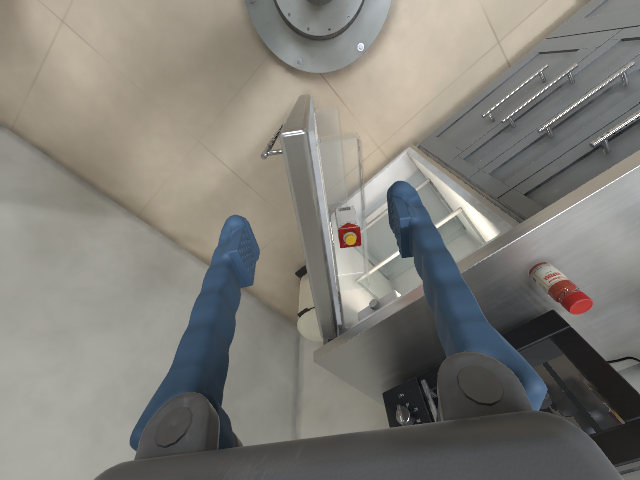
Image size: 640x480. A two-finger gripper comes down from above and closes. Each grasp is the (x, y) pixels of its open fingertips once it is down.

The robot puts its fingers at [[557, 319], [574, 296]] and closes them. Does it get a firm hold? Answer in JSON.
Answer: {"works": false, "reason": "finger_hits_object"}

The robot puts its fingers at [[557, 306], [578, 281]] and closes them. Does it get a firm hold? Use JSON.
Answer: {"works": true}

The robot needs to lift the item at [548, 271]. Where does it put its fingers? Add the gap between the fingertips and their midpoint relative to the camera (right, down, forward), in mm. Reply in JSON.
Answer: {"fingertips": [[550, 304], [584, 282]], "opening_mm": 63, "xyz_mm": [439, 95, 484]}

